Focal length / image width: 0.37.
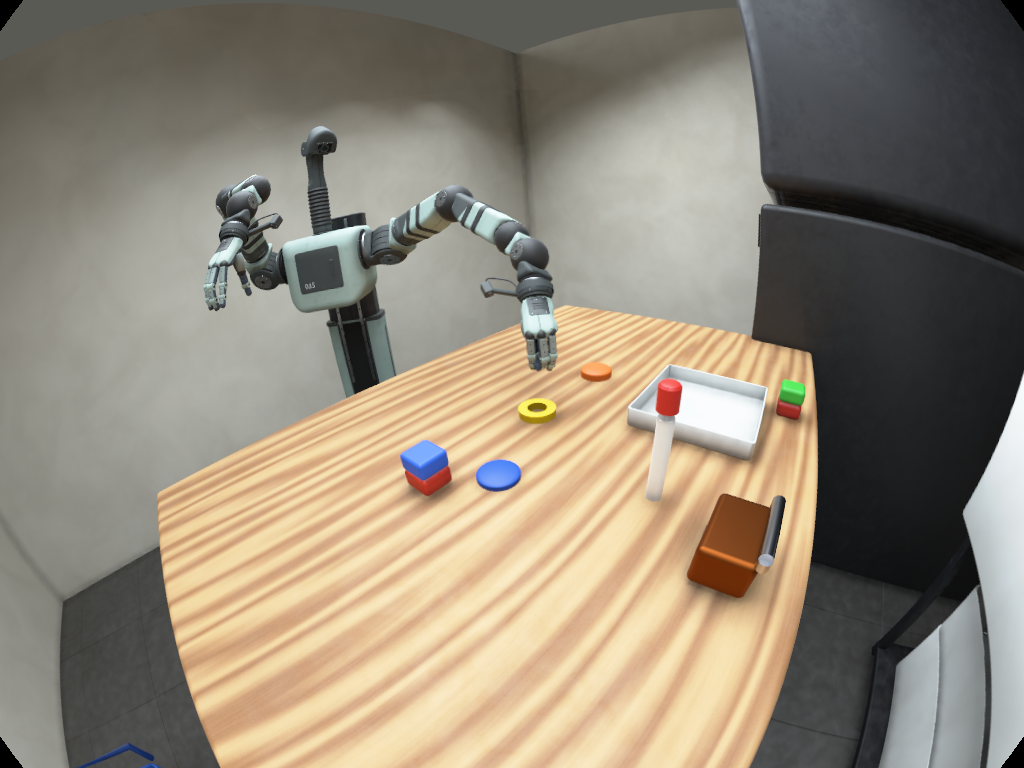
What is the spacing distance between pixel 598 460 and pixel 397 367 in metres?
1.91

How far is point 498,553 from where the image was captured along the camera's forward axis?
393 mm

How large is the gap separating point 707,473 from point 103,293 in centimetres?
210.4

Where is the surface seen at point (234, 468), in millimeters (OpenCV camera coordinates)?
(-519, 158, 555)

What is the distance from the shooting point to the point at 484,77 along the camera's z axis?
2.09 metres

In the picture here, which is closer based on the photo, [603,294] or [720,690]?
[720,690]

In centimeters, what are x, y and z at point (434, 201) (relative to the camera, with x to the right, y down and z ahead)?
(-18.2, -42.9, 79.6)

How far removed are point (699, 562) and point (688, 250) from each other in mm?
2316

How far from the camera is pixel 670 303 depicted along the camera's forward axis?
236.9 centimetres

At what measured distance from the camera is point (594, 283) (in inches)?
106.45

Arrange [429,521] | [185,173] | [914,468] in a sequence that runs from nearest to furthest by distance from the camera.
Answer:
[429,521] < [914,468] < [185,173]

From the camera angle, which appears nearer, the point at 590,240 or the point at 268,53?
the point at 268,53

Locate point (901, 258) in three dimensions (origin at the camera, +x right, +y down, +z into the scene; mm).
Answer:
(1007, -325, 549)

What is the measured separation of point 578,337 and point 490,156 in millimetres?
2032

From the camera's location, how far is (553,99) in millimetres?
2239

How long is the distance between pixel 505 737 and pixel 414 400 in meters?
0.64

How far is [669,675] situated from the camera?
9.26 inches

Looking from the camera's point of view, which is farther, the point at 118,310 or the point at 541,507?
the point at 118,310

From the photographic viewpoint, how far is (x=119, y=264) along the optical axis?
896 mm

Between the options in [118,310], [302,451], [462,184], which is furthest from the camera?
[462,184]

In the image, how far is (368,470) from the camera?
1.800 feet

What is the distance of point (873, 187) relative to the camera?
1.758ft

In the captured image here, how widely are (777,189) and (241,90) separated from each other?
220.5cm
